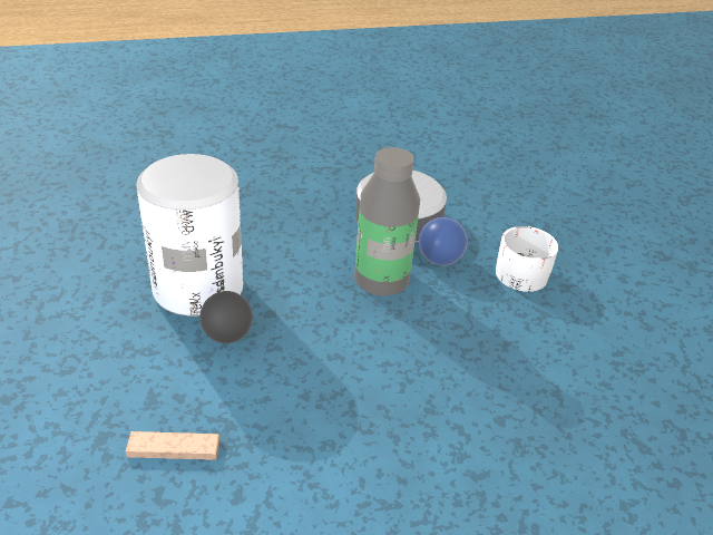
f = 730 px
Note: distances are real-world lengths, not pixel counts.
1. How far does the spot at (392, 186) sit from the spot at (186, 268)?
about 17 centimeters
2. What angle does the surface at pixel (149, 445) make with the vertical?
about 88 degrees
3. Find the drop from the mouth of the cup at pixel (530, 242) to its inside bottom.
about 3 centimeters
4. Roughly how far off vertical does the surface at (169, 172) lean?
about 90 degrees
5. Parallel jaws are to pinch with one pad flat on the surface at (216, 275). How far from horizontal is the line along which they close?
about 0 degrees
